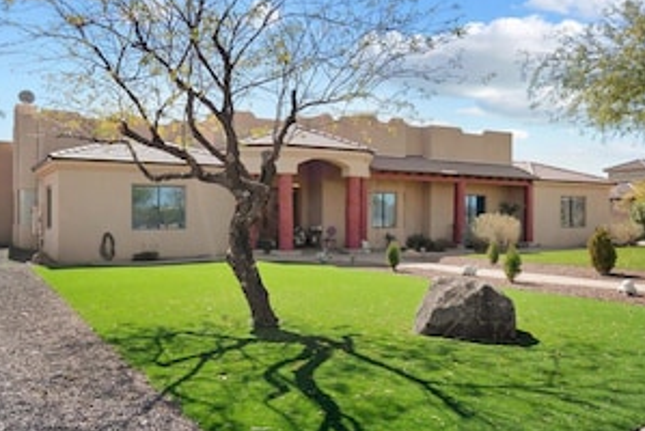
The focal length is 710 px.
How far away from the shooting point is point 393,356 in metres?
7.64

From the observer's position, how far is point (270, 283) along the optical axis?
14.7 metres

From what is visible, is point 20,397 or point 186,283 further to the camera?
point 186,283

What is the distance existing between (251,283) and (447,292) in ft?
8.37

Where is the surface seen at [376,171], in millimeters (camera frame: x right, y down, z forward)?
(1948, -1569, 25180)

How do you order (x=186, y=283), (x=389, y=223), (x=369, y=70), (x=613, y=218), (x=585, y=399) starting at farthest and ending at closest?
(x=613, y=218) > (x=389, y=223) > (x=186, y=283) > (x=369, y=70) > (x=585, y=399)

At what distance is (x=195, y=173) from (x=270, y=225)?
584 inches

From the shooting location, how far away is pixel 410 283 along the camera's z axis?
14900 millimetres

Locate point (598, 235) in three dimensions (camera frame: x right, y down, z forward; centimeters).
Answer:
(677, 51, 1704)

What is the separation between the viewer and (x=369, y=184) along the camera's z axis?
2626 centimetres

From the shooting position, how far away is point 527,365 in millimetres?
7359

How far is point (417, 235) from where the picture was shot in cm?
2681

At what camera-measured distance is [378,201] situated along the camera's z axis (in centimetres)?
2659

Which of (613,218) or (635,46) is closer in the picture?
(635,46)

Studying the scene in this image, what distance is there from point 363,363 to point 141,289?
716 cm

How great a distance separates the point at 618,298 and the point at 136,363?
30.0ft

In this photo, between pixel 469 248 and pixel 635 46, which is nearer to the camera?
pixel 635 46

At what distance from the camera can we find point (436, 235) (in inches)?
1080

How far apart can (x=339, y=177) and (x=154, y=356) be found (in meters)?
18.2

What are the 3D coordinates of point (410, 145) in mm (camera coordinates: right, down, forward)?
(3709, -2909, 29330)

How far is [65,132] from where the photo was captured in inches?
450

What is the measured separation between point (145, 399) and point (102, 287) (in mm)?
8007

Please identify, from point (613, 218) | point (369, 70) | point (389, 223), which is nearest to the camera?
point (369, 70)
